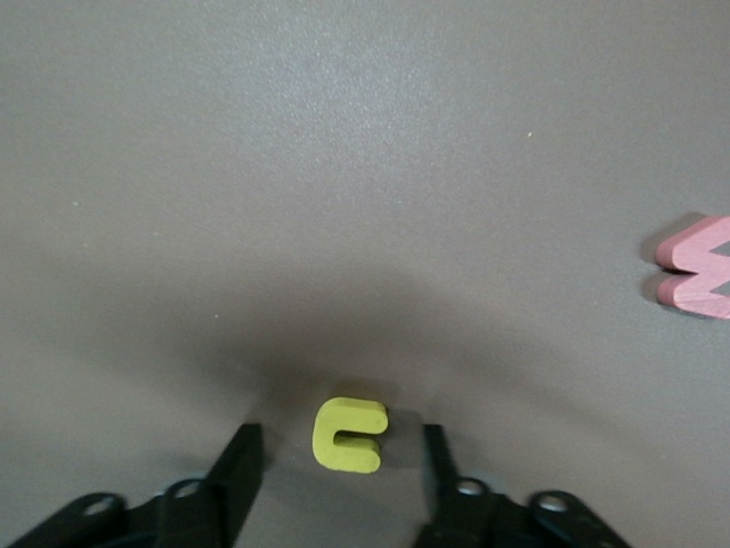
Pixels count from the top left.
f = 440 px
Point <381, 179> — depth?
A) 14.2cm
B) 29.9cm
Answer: A
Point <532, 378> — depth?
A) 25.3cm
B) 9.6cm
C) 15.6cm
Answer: C
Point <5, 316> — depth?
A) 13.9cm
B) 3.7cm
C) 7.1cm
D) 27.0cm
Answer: A
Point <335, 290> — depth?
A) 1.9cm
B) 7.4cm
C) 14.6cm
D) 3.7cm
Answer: C
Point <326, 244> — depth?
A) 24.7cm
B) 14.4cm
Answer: B
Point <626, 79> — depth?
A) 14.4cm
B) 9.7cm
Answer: A
